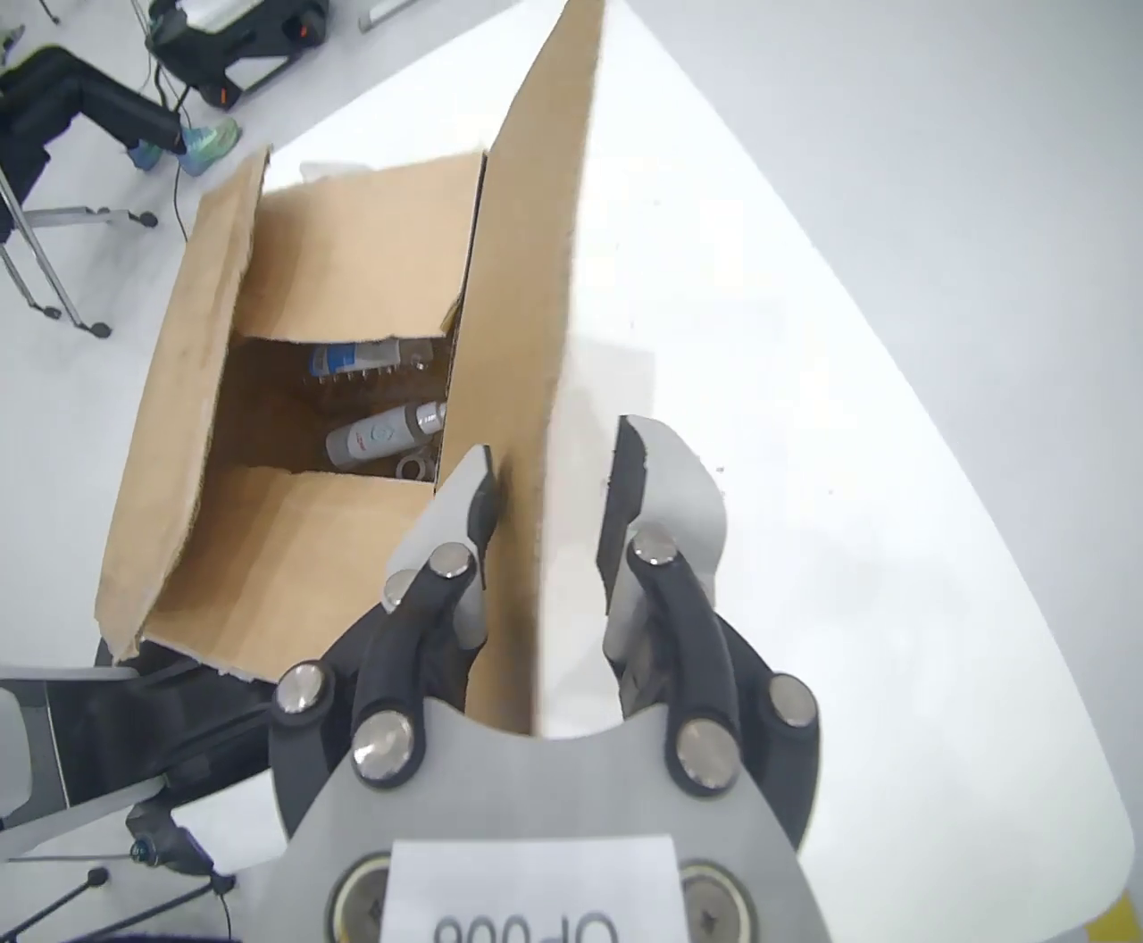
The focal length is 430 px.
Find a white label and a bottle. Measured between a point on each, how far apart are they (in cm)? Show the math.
White label: pixel (505, 885), depth ≈ 4.9 cm
Bottle: pixel (406, 427), depth ≈ 34.7 cm
Difference in the image plane ≈ 13.7 cm
Depth difference = 34.7 − 4.9 = 29.8 cm
Distance = √(difference in the image plane² + depth difference²) = √(13.7² + 29.8²) = 32.8 cm
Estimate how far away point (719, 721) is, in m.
0.061
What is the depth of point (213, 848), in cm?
67.5
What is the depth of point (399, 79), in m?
0.512
